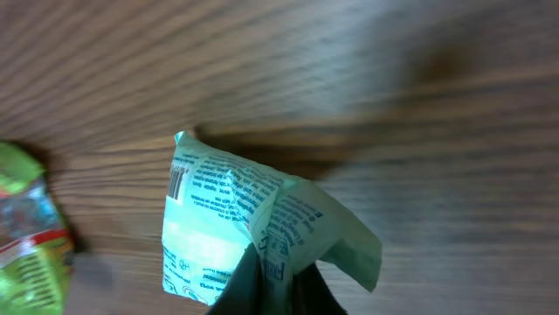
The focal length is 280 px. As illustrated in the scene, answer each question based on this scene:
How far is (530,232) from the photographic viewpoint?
0.407 ft

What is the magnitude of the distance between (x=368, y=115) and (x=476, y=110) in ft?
0.14

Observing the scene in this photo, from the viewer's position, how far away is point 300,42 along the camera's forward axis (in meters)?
0.13

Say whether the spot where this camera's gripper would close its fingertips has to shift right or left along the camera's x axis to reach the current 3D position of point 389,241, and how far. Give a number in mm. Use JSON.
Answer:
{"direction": "right", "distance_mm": 60}

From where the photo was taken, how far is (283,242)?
7.9 cm

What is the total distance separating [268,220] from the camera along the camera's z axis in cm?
8.6

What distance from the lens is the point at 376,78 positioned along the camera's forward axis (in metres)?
0.12

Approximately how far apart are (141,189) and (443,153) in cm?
18.6

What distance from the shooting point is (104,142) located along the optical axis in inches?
7.64

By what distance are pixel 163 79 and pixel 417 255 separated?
0.17 meters

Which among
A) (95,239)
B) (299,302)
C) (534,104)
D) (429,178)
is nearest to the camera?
(299,302)

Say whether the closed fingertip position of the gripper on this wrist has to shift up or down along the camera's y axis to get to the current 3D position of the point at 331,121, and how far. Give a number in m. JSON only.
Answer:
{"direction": "up", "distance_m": 0.052}

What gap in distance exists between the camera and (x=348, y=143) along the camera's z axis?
0.14m

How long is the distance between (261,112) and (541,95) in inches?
4.51

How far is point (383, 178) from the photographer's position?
13.8 centimetres

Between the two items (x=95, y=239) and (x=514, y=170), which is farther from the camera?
(x=95, y=239)

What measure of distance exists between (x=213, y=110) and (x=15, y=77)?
161 millimetres

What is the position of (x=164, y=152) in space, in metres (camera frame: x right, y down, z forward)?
(-0.071, -0.002, 0.179)

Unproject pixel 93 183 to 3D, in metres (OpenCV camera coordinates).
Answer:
(-0.141, 0.021, 0.215)

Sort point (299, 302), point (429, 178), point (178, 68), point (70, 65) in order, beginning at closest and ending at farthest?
1. point (299, 302)
2. point (429, 178)
3. point (178, 68)
4. point (70, 65)

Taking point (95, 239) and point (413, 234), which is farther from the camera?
point (95, 239)

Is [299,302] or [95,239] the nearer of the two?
[299,302]

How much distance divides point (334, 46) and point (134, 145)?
0.14 m

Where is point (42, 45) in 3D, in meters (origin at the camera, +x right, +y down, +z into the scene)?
(-0.150, -0.071, 0.180)

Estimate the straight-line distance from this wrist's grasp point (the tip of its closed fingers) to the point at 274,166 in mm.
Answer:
67

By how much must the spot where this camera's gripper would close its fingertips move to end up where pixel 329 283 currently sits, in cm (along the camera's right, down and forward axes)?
(3.3, 4.3, 7.9)

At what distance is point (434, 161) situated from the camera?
0.13 m
